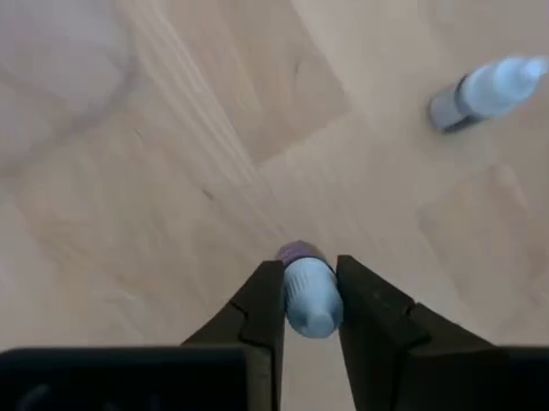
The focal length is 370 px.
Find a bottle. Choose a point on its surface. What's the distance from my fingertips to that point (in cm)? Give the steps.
Where the fingertips would meet: pixel (309, 269), depth ≈ 10.9 cm
Bottle: pixel (495, 89), depth ≈ 11.8 cm
Ahead = object depth − fingertip depth = 11.8 − 10.9 = 0.9 cm
Right of the fingertips ≈ 6.1 cm
Down from the fingertips ≈ -5.6 cm
Distance = √(ahead² + right² + down²) = √(0.9² + 6.1² + (-5.6)²) = 8.3 cm
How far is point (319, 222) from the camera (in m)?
0.155
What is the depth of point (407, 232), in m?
0.156
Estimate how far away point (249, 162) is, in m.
0.155
